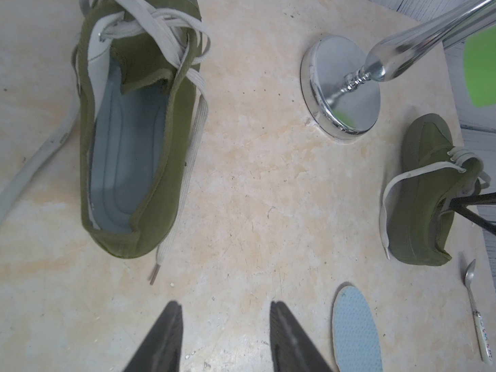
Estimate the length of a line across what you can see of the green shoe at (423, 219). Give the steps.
Real span ≈ 18.4 cm
Edge pixels: (407, 263), (452, 143)
Span in pixels = √((452 − 407)² + (263 − 143)²) = 128 px
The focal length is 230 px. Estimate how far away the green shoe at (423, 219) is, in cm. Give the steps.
Distance from the camera = focal length × real span / span in pixels = 230 × 18.4 / 128 = 33.1 cm
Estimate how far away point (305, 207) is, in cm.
29.6
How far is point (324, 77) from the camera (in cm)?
31.7
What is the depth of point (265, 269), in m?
0.258
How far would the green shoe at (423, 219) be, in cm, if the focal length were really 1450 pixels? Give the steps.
Distance from the camera = focal length × real span / span in pixels = 1450 × 18.4 / 128 = 208.4 cm
